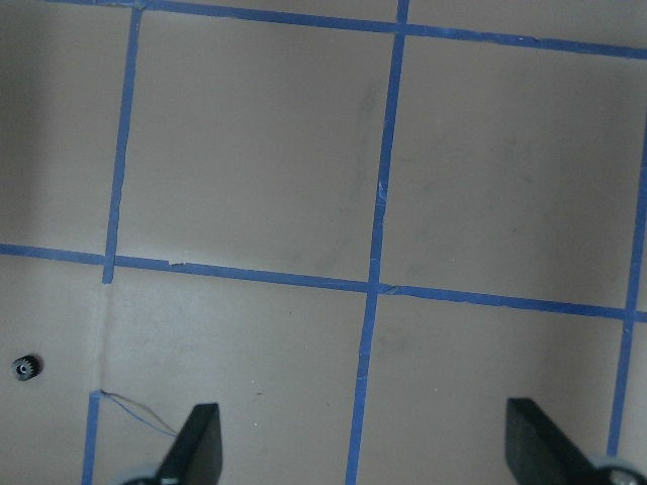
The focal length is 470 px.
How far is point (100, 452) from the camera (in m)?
0.440
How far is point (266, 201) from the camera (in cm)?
43.1
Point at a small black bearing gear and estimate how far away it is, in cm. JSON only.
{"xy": [25, 368], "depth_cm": 43.7}
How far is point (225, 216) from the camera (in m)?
0.432
